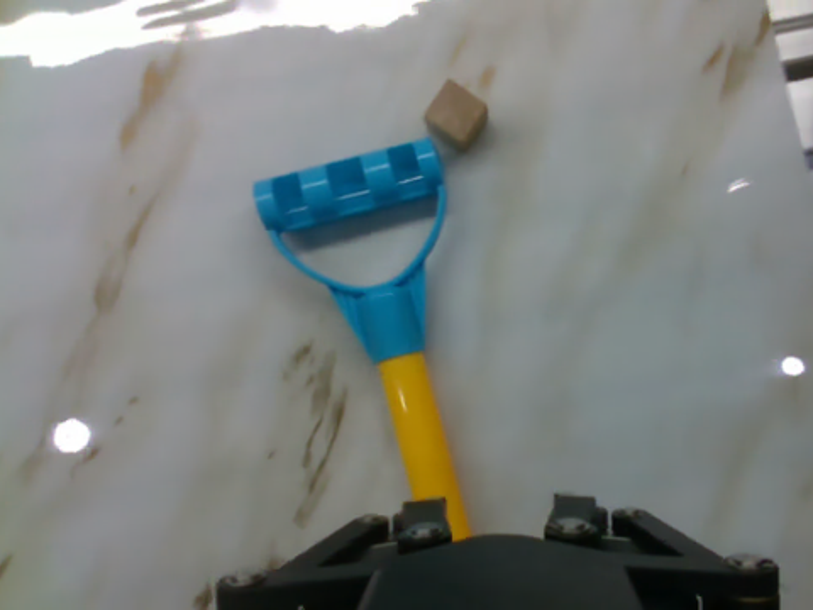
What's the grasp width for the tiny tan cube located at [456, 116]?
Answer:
The breadth of the tiny tan cube located at [456, 116] is about 0.022 metres.
